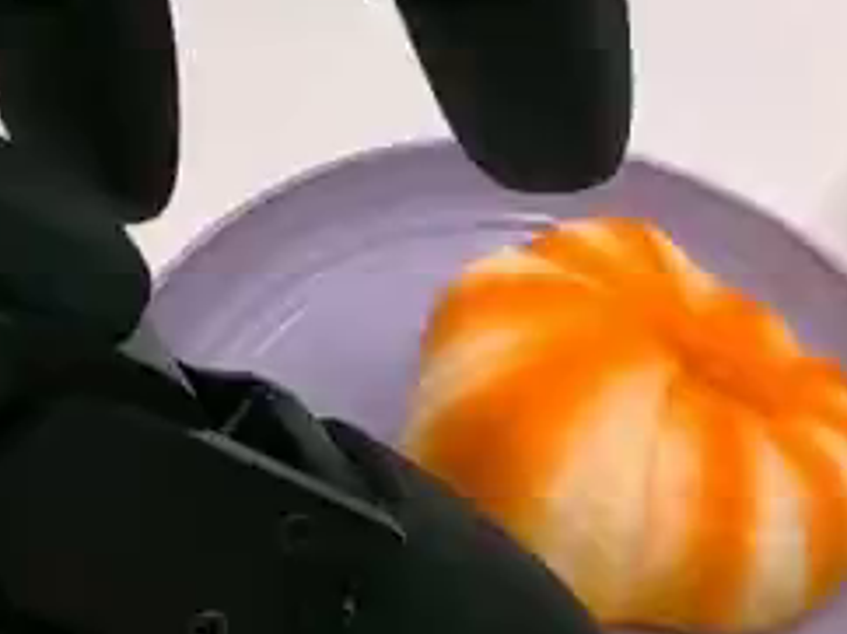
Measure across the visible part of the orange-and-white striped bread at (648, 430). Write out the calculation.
Physical size ~ 10.6 cm
Edges: (467, 270), (835, 594)
Size in the image = sqrt((835 - 467)**2 + (594 - 270)**2) = 490 px
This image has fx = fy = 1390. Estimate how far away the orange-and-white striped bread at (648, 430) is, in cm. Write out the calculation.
Depth = focal length * physical size / size in the image = 1390 * 10.6 / 490 = 30.1 cm
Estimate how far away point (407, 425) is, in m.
0.307
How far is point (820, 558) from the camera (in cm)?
29.0
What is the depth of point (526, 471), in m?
0.285
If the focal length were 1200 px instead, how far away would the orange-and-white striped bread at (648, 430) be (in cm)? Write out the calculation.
Depth = focal length * physical size / size in the image = 1200 * 10.6 / 490 = 26.0 cm
